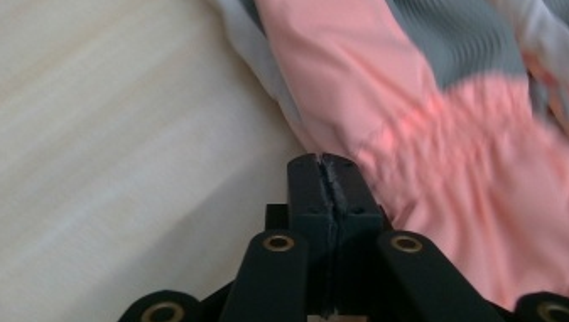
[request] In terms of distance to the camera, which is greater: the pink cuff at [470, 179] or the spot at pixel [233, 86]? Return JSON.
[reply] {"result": "spot at pixel [233, 86]"}
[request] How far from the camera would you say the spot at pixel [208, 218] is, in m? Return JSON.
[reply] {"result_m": 0.131}
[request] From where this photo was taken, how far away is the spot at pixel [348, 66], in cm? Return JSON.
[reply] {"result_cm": 11.6}
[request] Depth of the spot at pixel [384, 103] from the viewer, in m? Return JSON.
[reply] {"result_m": 0.116}
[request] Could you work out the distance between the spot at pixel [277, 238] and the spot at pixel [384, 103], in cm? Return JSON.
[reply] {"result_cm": 6.3}
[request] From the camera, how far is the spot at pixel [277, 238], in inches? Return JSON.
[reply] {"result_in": 2.9}
